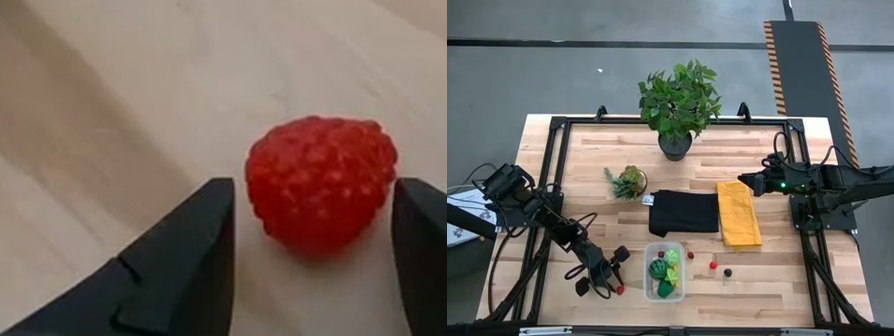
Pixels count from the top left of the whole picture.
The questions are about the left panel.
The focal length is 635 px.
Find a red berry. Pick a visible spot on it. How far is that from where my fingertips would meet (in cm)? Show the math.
Where the fingertips would meet: pixel (326, 211), depth ≈ 11.0 cm
Red berry: pixel (319, 182), depth ≈ 10.4 cm
Ahead = object depth - fingertip depth = 10.4 - 11.0 = -0.6 cm
Right of the fingertips ≈ -0.2 cm
Down from the fingertips ≈ -0.6 cm
Straight-line distance = sqrt(ahead^2 + right^2 + down^2) = sqrt((-0.6)^2 + (-0.2)^2 + (-0.6)^2) = 0.9 cm
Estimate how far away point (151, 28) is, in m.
0.15
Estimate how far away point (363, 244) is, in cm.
11.7
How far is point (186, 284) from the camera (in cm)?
6.8
